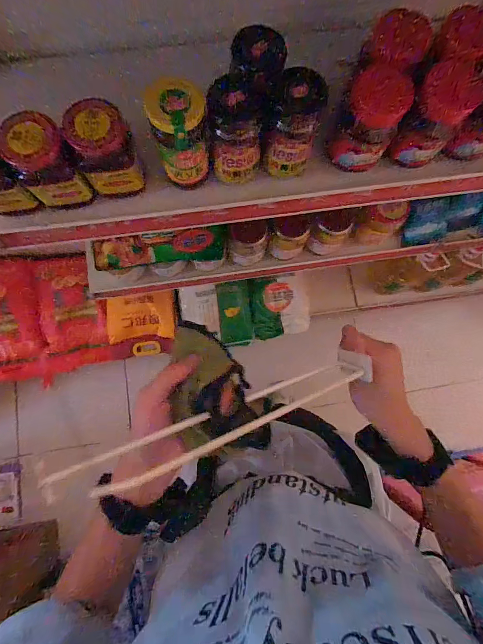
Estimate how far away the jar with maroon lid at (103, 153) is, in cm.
40.0
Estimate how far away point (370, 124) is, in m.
0.386
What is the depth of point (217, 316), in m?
1.167
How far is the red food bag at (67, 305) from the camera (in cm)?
122.9
